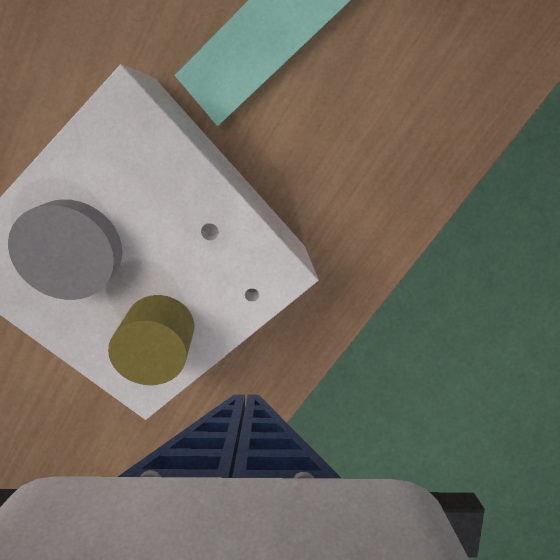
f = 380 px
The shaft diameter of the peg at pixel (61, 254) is 1.7 inches.
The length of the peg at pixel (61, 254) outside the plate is 0.5 inches.
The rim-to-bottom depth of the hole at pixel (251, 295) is 0.5 inches.
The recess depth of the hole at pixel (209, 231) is 0.3 inches.
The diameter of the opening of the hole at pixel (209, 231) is 0.3 inches.
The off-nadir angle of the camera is 23 deg.
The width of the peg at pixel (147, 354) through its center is 1.3 inches.
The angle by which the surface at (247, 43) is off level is 0 deg.
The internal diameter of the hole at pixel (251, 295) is 0.3 inches.
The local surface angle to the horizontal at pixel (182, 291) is 0 deg.
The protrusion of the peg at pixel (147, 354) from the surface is 1.0 inches.
